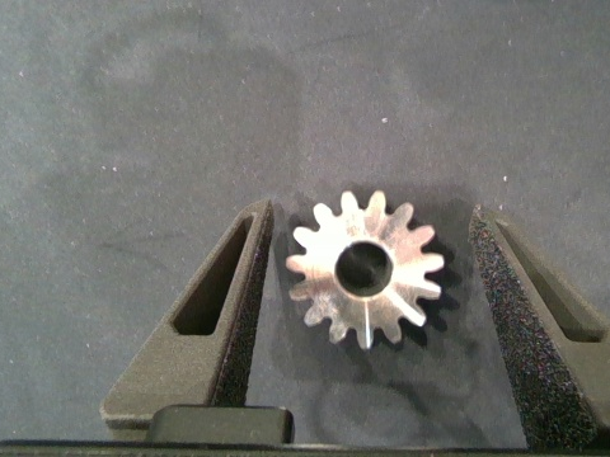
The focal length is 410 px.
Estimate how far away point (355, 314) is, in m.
0.108
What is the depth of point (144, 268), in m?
0.137
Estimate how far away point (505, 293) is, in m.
0.099
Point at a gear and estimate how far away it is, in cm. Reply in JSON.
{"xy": [364, 265], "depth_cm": 13.2}
